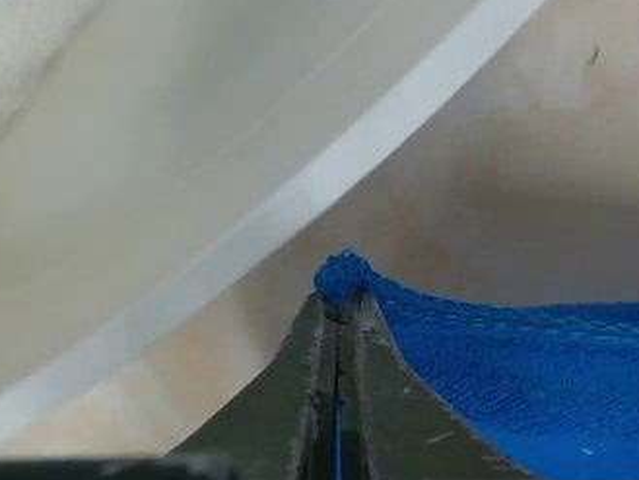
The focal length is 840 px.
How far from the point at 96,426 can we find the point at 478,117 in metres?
0.140

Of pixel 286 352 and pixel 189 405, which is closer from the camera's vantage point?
pixel 286 352

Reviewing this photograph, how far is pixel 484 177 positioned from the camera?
226mm

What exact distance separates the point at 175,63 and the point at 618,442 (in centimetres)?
14.6

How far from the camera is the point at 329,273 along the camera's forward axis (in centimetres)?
15.4

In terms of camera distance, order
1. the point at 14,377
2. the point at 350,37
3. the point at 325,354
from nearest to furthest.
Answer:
the point at 325,354 → the point at 14,377 → the point at 350,37

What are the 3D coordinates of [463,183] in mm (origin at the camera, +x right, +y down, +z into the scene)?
(39, -15, 226)

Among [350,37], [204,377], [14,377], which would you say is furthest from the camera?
[204,377]

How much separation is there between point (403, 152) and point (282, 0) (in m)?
0.051

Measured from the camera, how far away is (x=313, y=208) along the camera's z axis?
147mm

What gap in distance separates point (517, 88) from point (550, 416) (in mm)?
87

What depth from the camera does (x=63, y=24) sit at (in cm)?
18.9

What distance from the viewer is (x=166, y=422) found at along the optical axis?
0.808 ft

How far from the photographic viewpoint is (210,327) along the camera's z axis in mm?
239

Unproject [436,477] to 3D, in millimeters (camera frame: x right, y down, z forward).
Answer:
(10, 21, 75)

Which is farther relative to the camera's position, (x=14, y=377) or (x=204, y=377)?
(x=204, y=377)

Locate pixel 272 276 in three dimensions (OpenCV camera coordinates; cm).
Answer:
(-1.3, 1.0, 23.5)

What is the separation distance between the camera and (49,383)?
16.0cm

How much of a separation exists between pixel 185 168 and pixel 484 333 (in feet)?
0.331

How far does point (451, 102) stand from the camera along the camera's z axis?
0.728ft

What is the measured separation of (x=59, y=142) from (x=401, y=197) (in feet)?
0.309

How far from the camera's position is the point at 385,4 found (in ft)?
0.703

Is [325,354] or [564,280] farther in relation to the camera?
[564,280]
